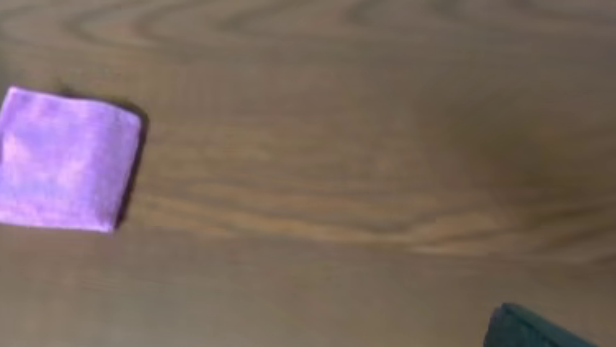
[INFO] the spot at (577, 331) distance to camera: 17.6 inches
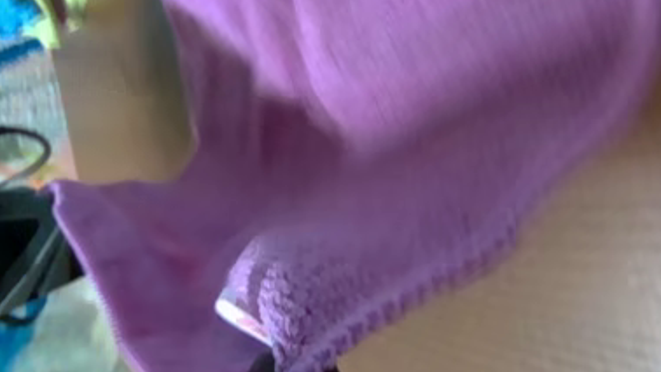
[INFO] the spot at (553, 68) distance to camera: 5.4 inches
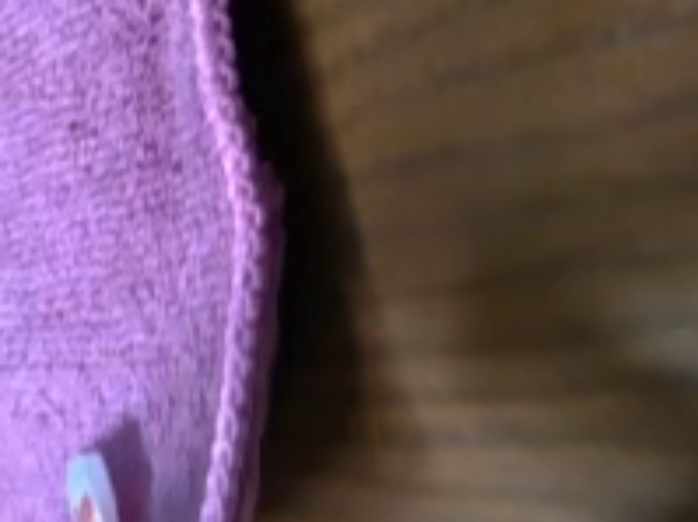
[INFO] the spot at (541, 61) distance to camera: 3.5 inches
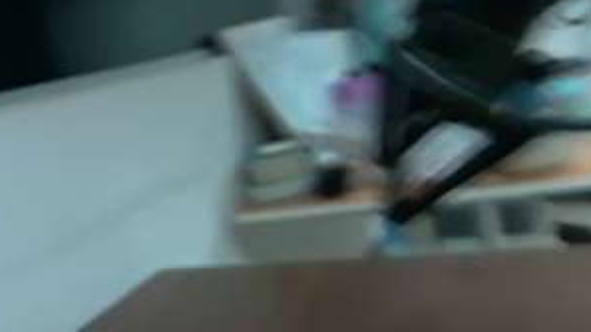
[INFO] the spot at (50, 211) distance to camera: 39.1 inches
